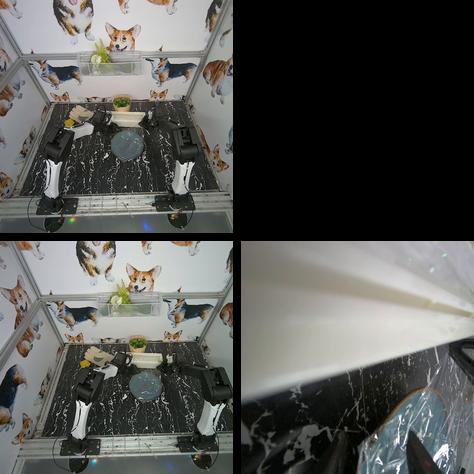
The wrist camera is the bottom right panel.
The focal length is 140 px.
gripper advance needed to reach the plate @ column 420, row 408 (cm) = 9.3
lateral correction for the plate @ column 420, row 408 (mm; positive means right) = +66
